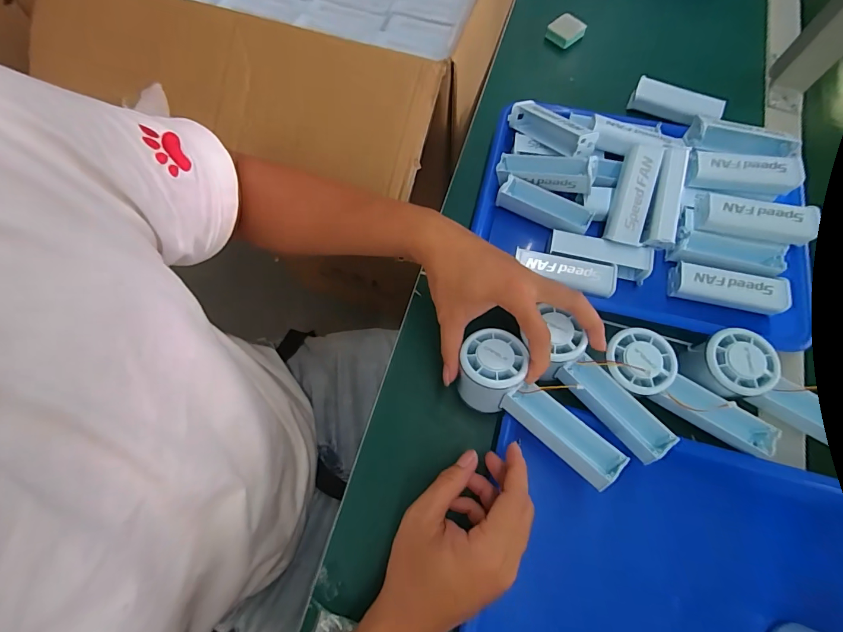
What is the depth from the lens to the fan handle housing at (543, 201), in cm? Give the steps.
Opposite edges: (499, 188), (588, 227)
True span across the line of sight ≈ 10.7 cm
Apparent span = √((588 - 499)² + (227 - 188)²) = 97 px
Focal length ≈ 400 px
Depth = focal length · true span / apparent span = 400 · 10.7 / 97 = 44.1 cm
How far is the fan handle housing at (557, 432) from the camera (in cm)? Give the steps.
Opposite edges: (509, 392), (617, 478)
True span across the line of sight ≈ 11.1 cm
Apparent span = √((617 - 509)² + (478 - 392)²) = 138 px
Depth = focal length · true span / apparent span = 400 · 11.1 / 138 = 32.2 cm
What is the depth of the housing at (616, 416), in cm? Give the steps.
Opposite edges: (571, 362), (665, 455)
True span across the line of sight ≈ 11.0 cm
Apparent span = √((665 - 571)² + (455 - 362)²) = 132 px
Depth = focal length · true span / apparent span = 400 · 11.0 / 132 = 33.3 cm
